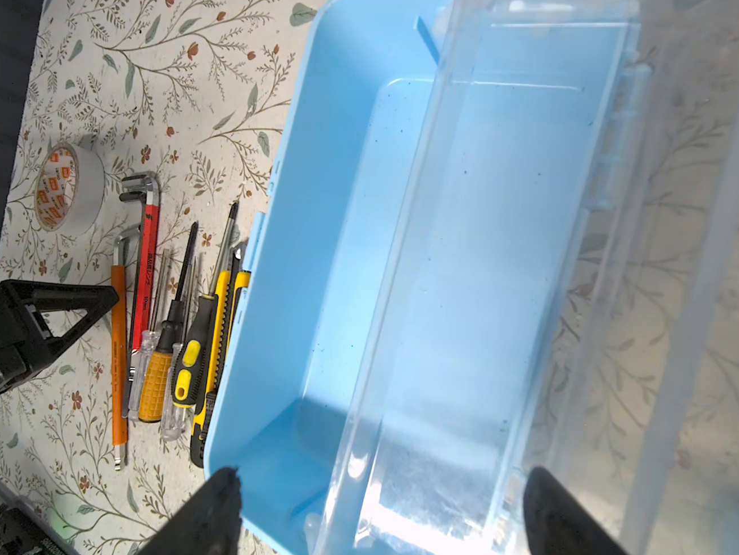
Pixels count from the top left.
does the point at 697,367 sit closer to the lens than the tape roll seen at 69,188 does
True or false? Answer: True.
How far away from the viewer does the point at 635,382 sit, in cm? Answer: I'd say 18.4 cm.
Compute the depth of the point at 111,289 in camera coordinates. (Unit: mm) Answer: Estimated at 359 mm.
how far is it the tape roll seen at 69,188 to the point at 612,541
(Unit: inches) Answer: Roughly 21.3 in.
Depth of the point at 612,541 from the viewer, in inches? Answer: Looks like 2.7 in.
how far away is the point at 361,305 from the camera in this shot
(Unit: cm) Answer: Estimated at 25.7 cm.
